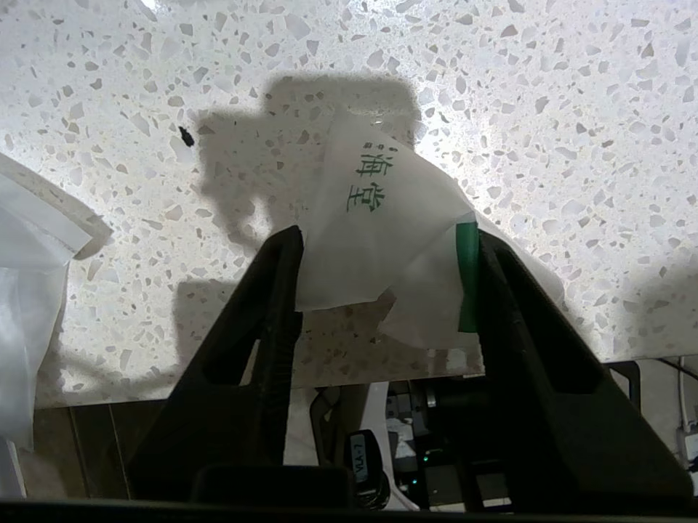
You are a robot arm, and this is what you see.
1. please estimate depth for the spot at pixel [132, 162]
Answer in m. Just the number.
0.147
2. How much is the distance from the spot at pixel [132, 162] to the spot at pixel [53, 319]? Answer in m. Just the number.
0.057
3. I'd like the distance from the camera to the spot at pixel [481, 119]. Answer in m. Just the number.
0.143
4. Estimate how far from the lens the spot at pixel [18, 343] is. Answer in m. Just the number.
0.141
